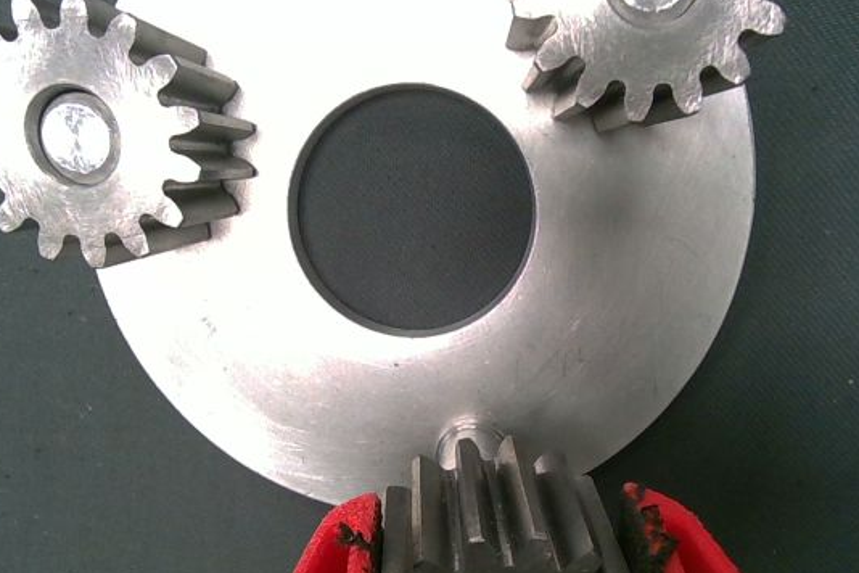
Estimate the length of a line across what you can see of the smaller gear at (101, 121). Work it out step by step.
True size ≈ 4.1 cm
Edges: (39, 251), (148, 24)
Size in the image = √((148 − 39)² + (251 − 24)²) = 252 px
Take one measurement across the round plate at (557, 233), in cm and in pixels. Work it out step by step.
True size ≈ 11.0 cm
Edges: (214, 233), (748, 233)
Size in the image = 748 − 214 = 534 px
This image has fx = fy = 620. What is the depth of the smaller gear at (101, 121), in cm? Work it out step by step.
Depth = focal length × true size ÷ size in the image = 620 × 4.1 ÷ 252 = 10.1 cm
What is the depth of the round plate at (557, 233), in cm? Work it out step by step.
Depth = focal length × true size ÷ size in the image = 620 × 11.0 ÷ 534 = 12.8 cm
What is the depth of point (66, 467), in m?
0.151
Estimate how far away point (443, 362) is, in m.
0.134
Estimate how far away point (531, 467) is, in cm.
9.5
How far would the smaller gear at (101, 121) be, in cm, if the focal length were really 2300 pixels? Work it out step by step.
Depth = focal length × true size ÷ size in the image = 2300 × 4.1 ÷ 252 = 37.4 cm
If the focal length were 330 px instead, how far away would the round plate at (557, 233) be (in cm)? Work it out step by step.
Depth = focal length × true size ÷ size in the image = 330 × 11.0 ÷ 534 = 6.8 cm
